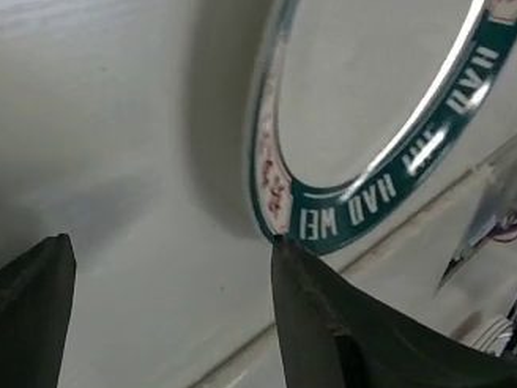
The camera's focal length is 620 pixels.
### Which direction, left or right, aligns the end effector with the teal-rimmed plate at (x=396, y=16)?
right

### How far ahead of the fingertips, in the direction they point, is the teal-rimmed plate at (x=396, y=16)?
9.6 cm

